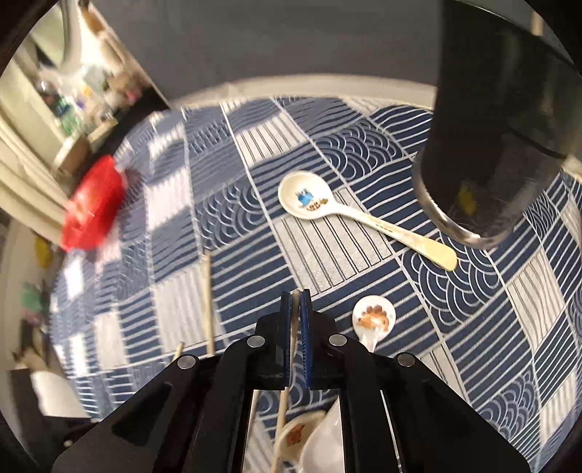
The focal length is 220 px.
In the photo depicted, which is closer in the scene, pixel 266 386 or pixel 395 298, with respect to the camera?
pixel 266 386

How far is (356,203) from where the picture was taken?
181 mm

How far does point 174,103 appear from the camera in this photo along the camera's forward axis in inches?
17.89

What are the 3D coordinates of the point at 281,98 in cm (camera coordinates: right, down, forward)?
(-1.2, -20.8, 27.7)

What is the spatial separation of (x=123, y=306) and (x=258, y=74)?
16.54 inches

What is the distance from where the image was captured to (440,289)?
135 millimetres

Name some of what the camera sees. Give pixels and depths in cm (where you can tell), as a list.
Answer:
- red basket (92, 205)
- dark cup (490, 156)
- decorated spoon (327, 209): 18.4 cm
- blue-print spoon (349, 215): 17.6 cm
- worktop (363, 254): 16.3 cm

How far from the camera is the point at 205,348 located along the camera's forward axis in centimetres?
16.6

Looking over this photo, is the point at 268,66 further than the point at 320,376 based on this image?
Yes

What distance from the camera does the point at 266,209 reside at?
0.20 meters

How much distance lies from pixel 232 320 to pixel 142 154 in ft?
1.22

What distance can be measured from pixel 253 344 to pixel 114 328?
0.839 feet

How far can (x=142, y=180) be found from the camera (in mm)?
299

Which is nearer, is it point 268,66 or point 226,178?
point 226,178

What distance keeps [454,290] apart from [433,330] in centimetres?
3.4

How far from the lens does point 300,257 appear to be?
17.6 centimetres

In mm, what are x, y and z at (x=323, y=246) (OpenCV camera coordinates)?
(26, 4, 174)

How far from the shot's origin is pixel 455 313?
125 mm
